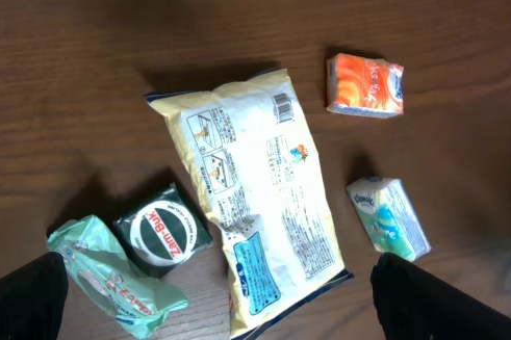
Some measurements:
(1) Someone named the side of the small orange packet at <363, 79> that the cream snack packet at <238, 128> is on and got it right. Which side did they name, left or right?
Solution: left
(2) From the camera's view, a person staring at the small orange packet at <363, 79> hears 'look at the printed barcode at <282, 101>'. Which way do they turn, left or right?
Solution: left
